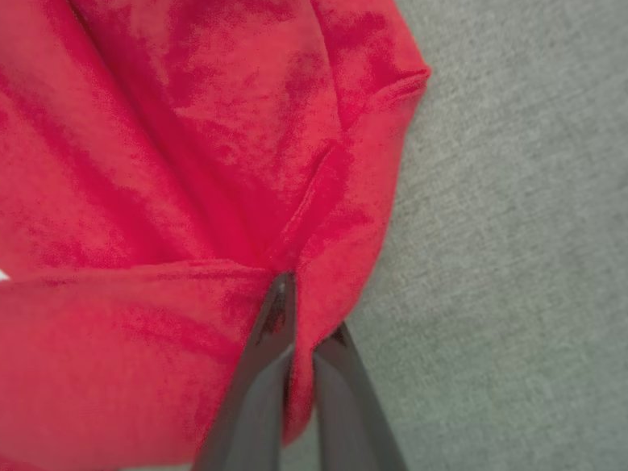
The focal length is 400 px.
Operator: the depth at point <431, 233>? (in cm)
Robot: 12.6 cm
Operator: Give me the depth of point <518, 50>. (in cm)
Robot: 12.5 cm
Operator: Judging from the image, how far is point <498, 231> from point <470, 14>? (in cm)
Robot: 6.9 cm
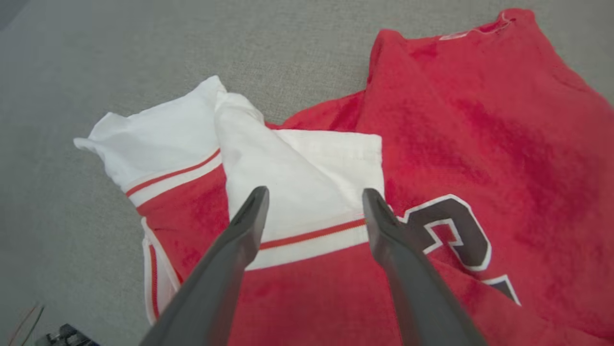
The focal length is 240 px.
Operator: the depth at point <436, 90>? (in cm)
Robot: 17.8 cm
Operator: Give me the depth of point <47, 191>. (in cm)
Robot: 22.2 cm
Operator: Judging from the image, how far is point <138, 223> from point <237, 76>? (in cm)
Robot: 15.3 cm
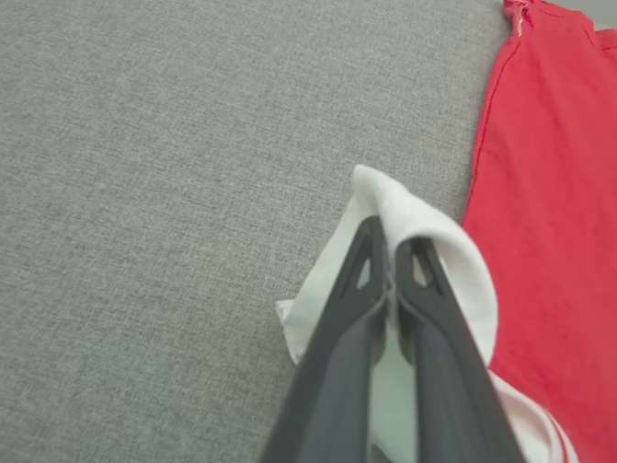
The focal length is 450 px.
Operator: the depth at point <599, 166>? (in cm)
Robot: 23.4 cm
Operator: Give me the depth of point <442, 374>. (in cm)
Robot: 6.6 cm
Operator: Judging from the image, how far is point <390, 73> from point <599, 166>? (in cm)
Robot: 13.2 cm
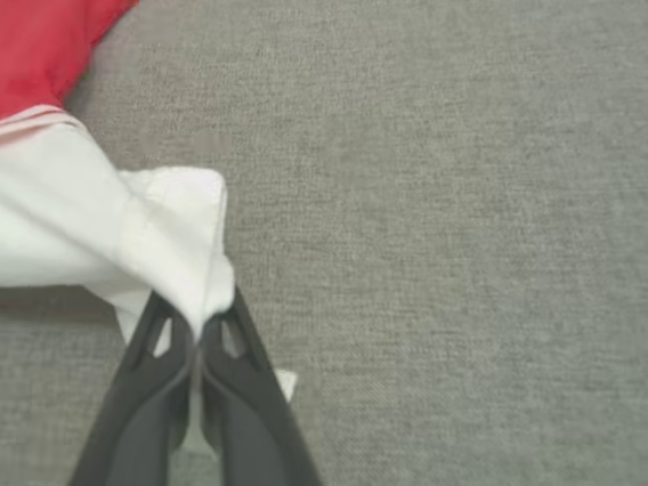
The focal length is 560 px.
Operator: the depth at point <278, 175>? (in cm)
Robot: 18.0 cm
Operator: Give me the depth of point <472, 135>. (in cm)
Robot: 19.1 cm
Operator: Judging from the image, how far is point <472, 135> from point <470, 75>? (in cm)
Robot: 2.7 cm
